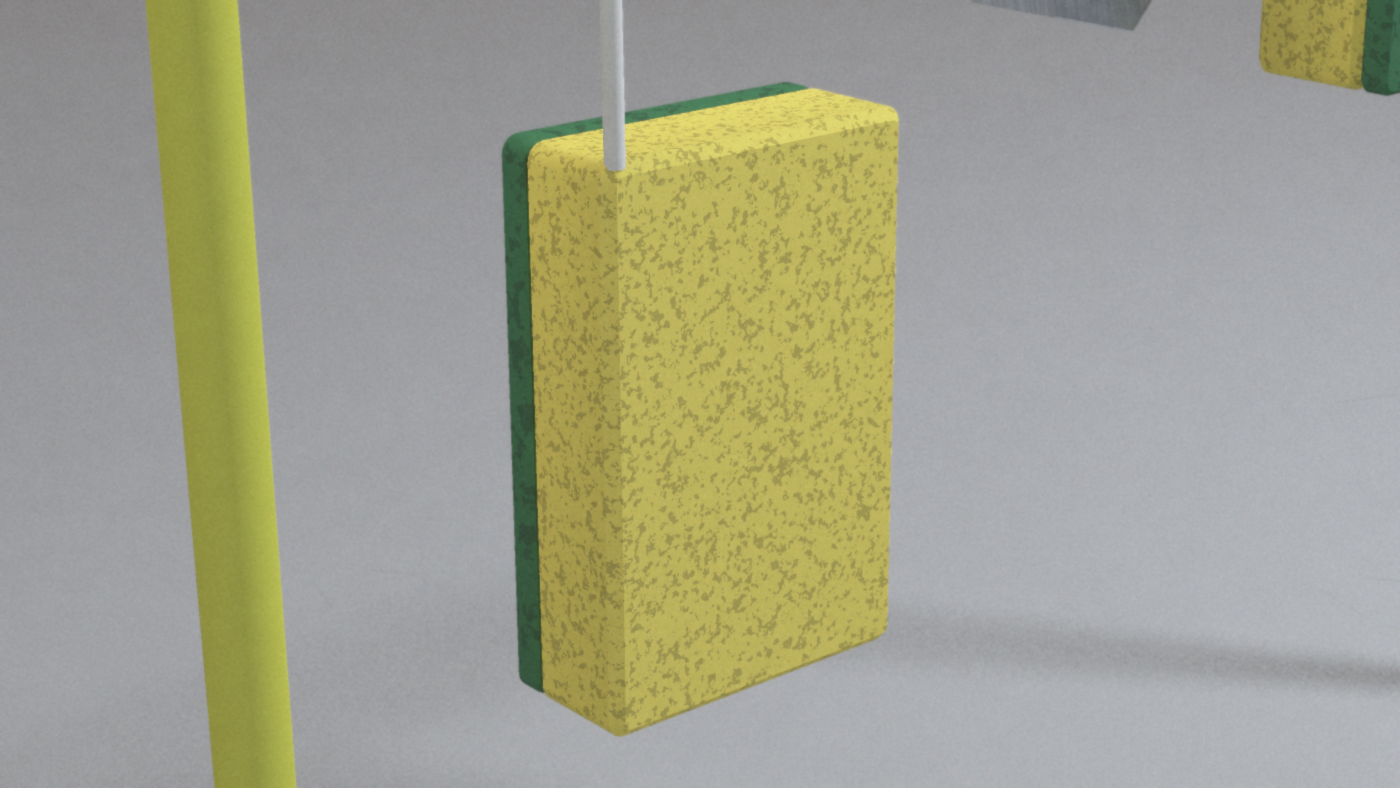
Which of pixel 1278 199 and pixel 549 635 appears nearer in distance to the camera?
pixel 549 635

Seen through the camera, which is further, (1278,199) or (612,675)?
(1278,199)

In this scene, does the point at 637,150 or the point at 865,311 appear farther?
the point at 865,311

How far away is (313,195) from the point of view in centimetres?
132.3

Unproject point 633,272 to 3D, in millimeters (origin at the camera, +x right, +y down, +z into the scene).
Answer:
(-10, -19, 380)

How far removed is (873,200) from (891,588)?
43.7 centimetres

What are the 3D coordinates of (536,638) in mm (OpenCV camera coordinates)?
(-28, 41, 417)

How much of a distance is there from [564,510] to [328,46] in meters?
1.338

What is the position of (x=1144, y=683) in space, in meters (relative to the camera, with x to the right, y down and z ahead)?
(0.138, 0.090, 0.764)

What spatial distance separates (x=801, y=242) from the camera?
40.1 centimetres

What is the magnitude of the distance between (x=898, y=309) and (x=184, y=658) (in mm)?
439

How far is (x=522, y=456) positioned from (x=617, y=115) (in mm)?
66

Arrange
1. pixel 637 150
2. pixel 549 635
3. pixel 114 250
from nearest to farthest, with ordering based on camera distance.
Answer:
pixel 637 150 < pixel 549 635 < pixel 114 250

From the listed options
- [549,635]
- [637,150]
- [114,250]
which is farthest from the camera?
[114,250]

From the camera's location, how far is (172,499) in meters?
0.916

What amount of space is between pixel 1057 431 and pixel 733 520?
582mm

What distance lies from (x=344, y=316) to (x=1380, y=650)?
52.1 cm

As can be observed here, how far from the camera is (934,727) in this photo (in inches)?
29.07

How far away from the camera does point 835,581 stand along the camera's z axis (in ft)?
1.403

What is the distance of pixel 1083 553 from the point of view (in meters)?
0.860

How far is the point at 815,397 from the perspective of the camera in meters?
0.413

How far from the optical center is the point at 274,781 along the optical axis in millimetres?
353

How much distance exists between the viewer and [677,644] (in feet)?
1.334
